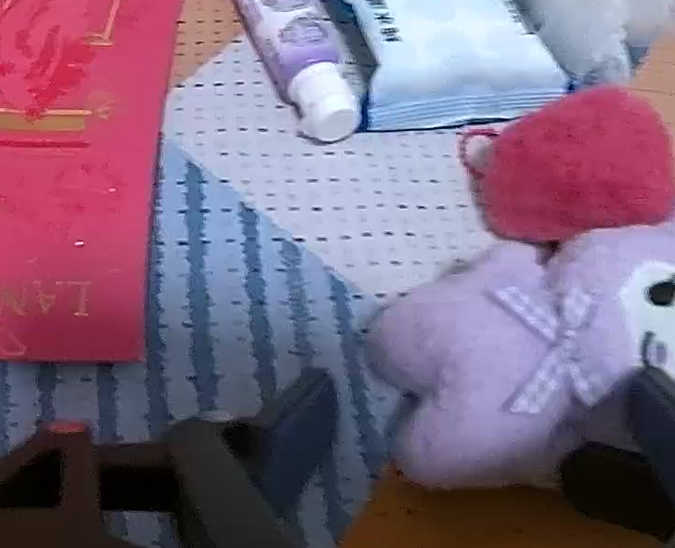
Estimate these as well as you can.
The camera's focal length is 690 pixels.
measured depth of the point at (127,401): 161 mm.
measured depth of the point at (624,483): 132 mm.
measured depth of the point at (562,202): 188 mm.
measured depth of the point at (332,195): 205 mm.
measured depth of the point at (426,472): 150 mm.
